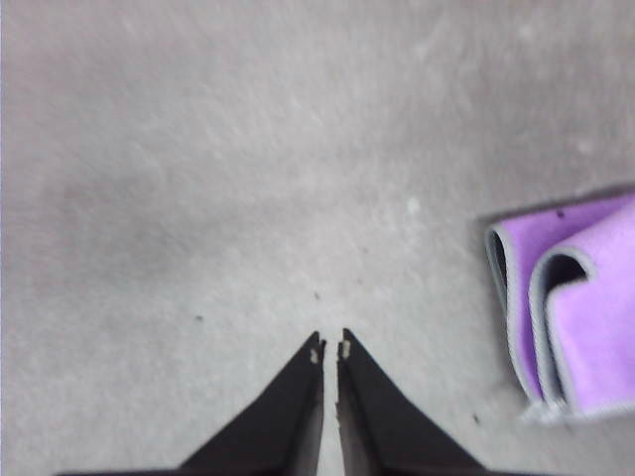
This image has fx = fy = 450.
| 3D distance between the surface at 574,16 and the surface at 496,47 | 6.4 cm |
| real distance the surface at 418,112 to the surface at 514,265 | 11.8 cm |
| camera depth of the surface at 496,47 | 31.4 cm |
